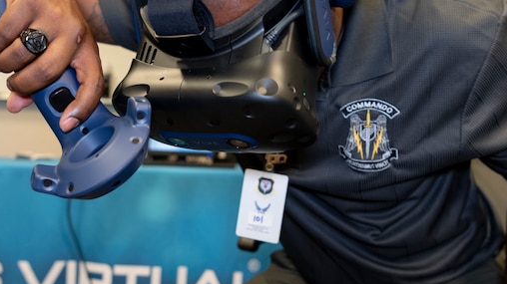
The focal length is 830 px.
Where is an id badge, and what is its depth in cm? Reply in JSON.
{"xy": [261, 205], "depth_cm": 103.8}
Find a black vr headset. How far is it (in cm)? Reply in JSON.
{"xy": [262, 42], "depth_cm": 71.0}
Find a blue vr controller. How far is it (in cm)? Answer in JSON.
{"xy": [87, 142], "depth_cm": 73.0}
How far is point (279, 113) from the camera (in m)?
0.680
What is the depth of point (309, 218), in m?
1.027
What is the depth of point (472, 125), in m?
0.942
